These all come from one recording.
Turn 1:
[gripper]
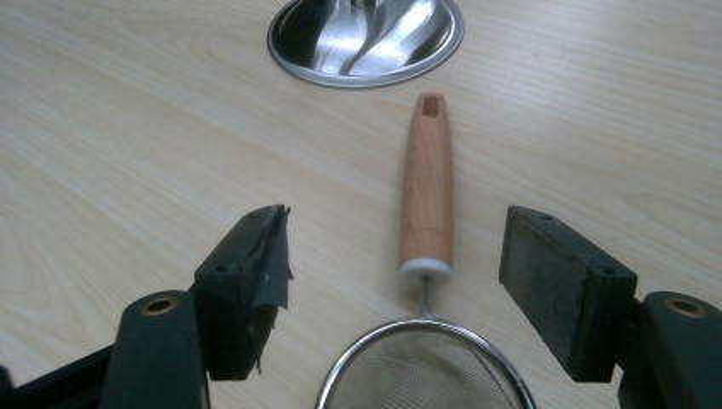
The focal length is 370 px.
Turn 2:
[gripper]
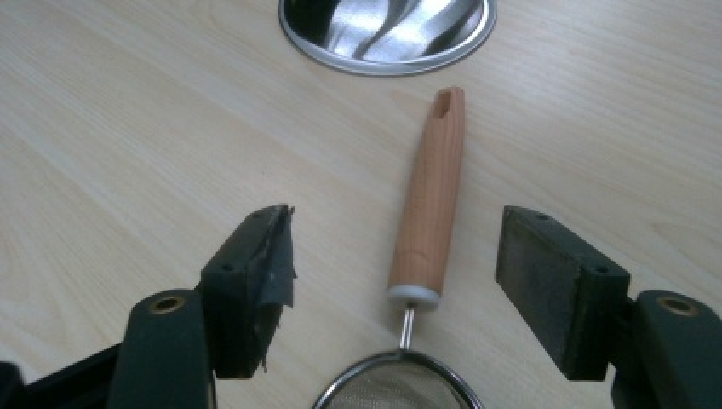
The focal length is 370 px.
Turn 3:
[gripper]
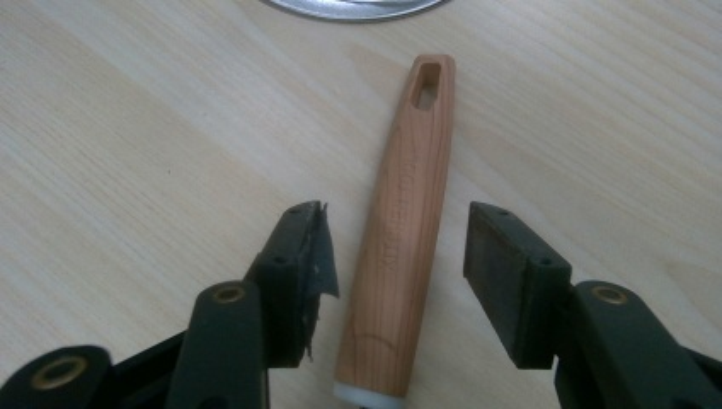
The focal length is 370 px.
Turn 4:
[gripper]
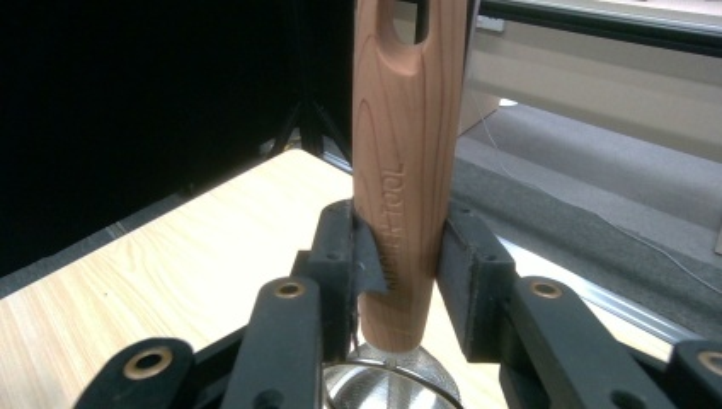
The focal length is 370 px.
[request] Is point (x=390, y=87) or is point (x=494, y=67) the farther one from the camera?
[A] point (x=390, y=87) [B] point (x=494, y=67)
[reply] B
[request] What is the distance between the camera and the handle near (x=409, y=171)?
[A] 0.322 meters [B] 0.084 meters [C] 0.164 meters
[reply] B
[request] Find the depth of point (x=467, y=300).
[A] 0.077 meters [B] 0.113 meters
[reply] A
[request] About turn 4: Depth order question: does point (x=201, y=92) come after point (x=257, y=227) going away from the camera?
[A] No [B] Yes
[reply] B
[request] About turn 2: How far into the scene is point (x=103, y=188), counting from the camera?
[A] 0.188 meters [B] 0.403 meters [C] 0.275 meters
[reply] A
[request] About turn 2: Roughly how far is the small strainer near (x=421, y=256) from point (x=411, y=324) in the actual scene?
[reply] 0.027 meters.
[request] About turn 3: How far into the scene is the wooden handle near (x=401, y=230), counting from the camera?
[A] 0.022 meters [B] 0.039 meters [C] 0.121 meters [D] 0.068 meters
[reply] C
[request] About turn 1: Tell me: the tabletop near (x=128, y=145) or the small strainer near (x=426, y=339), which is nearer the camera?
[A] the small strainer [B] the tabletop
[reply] A
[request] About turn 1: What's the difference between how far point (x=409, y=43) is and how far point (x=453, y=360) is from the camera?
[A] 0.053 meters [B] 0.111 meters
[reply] B
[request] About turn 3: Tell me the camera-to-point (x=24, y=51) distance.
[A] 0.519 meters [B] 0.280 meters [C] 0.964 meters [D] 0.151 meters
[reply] D
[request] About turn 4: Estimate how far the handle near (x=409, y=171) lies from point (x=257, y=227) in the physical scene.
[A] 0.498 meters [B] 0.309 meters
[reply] A
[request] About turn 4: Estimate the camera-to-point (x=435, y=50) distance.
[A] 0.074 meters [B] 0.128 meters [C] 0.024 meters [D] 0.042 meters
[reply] A
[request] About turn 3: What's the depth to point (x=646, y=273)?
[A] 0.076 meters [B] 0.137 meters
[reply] B
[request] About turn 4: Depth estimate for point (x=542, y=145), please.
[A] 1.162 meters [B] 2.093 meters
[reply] B
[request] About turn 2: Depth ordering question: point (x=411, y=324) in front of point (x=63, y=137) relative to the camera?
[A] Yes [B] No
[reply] A
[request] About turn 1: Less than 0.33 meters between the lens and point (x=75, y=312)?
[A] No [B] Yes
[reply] B
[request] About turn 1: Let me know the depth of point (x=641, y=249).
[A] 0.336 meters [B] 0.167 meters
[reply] B
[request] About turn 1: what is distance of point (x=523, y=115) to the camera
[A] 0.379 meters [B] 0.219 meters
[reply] B
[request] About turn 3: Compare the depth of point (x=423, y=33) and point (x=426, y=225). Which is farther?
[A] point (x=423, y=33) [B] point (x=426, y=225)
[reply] A
